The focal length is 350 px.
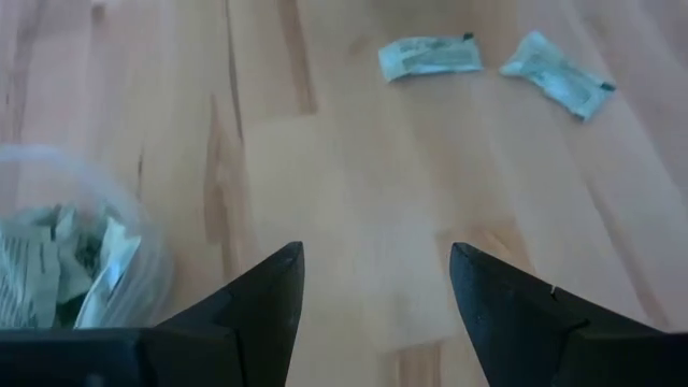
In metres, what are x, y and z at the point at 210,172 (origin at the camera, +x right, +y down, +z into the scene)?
(-0.072, -0.013, 0.182)

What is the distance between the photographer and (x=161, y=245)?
0.17m

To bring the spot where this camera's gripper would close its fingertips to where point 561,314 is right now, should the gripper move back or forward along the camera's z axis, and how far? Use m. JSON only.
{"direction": "back", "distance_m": 0.047}

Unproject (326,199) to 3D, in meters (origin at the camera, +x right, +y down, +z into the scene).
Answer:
(-0.011, 0.001, 0.178)

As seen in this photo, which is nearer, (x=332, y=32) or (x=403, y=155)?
(x=403, y=155)

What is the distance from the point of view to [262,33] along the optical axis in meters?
0.21

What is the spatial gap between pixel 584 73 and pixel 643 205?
7.9 centimetres

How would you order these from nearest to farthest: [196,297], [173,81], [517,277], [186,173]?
[517,277]
[196,297]
[186,173]
[173,81]

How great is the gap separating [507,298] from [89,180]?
0.20 m

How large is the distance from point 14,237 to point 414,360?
0.16 metres

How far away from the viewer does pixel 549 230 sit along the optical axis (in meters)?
0.17

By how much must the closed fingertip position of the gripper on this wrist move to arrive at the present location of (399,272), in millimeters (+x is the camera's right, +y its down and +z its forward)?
(15, 17, 56)

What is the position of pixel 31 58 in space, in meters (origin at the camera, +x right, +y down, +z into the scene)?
(-0.189, -0.083, 0.207)

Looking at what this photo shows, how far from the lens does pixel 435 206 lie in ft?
0.58

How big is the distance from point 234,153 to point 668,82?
254 millimetres

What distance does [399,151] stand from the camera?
7.37 inches

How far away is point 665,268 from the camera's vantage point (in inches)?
6.57

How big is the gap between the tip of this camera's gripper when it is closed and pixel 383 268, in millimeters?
59

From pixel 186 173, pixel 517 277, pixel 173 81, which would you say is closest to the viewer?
pixel 517 277

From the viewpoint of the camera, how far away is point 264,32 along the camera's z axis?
215mm

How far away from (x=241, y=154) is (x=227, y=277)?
0.07 m

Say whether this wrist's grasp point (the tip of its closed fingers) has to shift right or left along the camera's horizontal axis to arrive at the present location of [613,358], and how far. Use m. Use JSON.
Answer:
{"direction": "right", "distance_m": 0.028}

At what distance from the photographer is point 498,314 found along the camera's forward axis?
79 millimetres

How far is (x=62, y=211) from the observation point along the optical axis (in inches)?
5.42

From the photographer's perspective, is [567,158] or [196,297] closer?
[196,297]

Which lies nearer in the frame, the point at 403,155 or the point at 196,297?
the point at 196,297

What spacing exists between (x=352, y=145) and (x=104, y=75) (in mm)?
153
